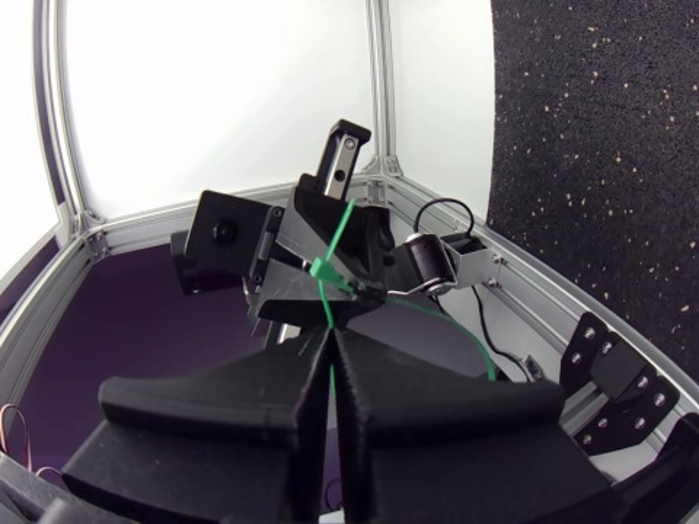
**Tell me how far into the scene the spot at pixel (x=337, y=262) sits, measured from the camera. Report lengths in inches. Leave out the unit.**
4.5

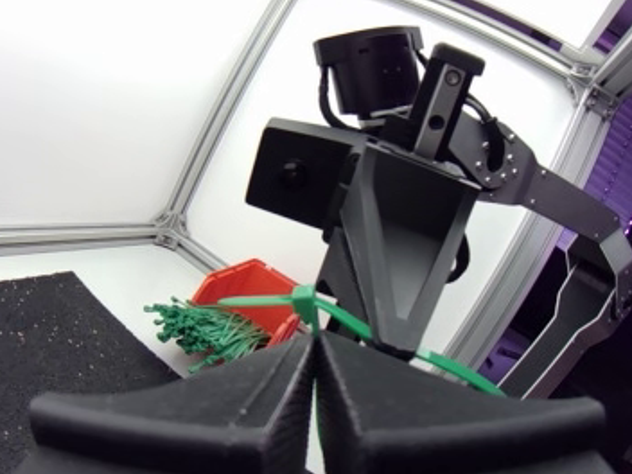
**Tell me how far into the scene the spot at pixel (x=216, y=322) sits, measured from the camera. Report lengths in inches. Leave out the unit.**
22.3

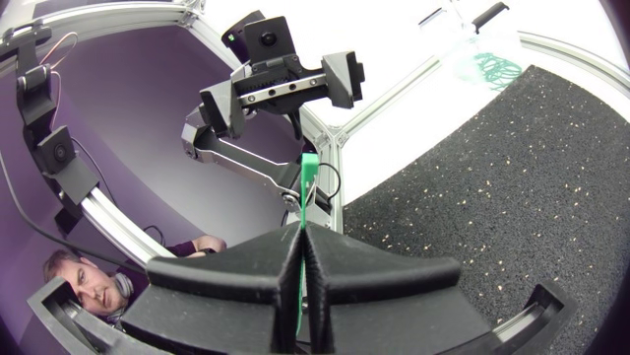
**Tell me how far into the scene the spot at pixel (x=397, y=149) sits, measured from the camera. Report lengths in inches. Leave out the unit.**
20.7

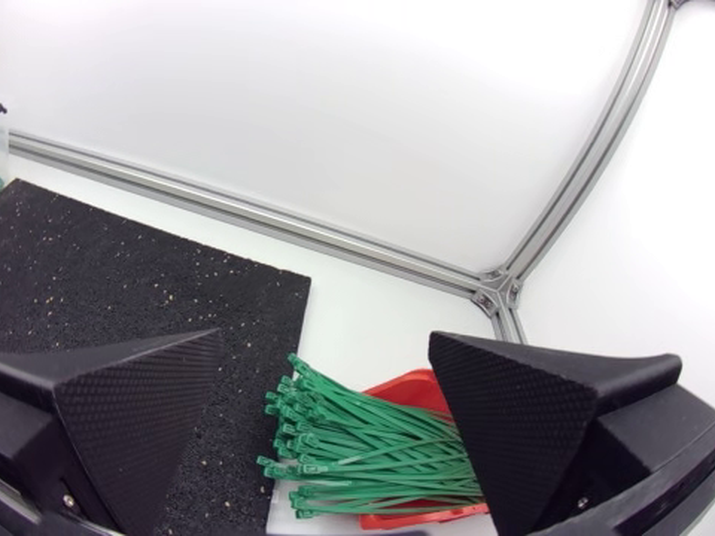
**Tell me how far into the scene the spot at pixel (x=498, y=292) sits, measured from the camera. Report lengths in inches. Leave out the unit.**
24.1

